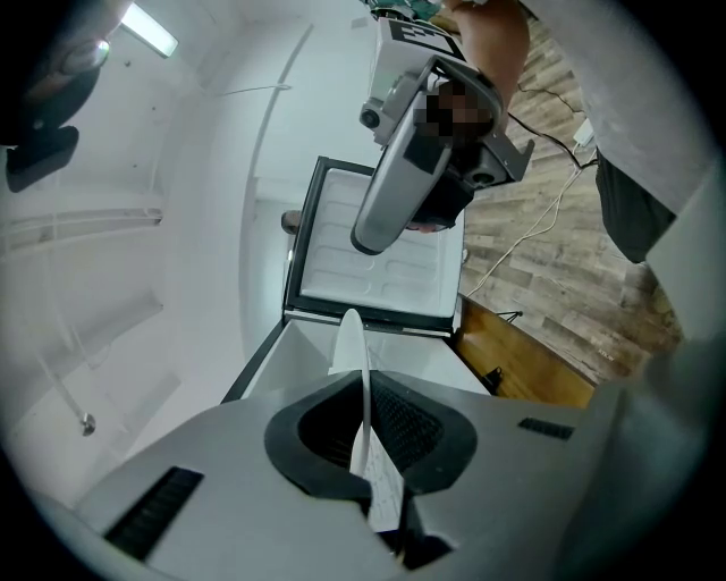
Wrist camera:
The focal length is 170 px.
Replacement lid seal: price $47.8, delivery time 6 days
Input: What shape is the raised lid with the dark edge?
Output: It is roughly rectangular.
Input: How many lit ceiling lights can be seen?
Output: One
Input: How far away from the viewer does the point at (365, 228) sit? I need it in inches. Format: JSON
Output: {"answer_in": 4.0}
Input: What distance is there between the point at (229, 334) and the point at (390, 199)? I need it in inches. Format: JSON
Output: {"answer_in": 121.0}
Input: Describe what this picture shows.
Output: A wide-angle view from a gripper holding a thin white object in front of an open white container with a dark-edged lid, with another gripper device and a wood-look floor nearby.
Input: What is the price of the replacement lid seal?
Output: $47.8
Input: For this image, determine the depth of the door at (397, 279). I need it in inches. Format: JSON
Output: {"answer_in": 19.9}
